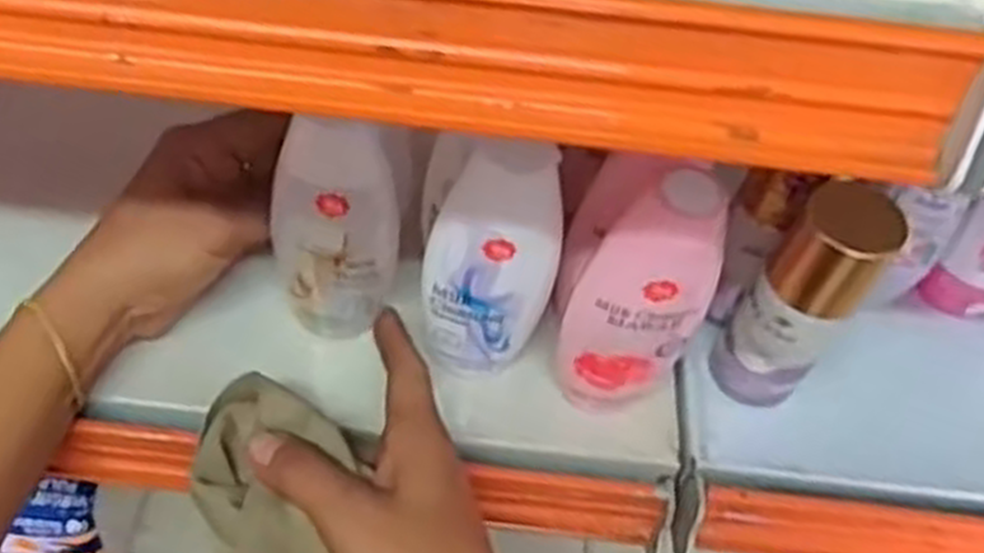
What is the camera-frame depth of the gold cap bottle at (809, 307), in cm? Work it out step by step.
Edges: (881, 186), (734, 399)
True size across the view ~ 10.3 cm
Size in the image = sqrt((881 - 734)**2 + (399 - 186)**2) = 259 px
Focal length ~ 1000 px
Depth = focal length * true size / size in the image = 1000 * 10.3 / 259 = 39.8 cm
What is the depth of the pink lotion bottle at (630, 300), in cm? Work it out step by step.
Edges: (714, 173), (571, 399)
True size across the view ~ 10.2 cm
Size in the image = sqrt((714 - 571)**2 + (399 - 173)**2) = 267 px
Depth = focal length * true size / size in the image = 1000 * 10.2 / 267 = 38.2 cm
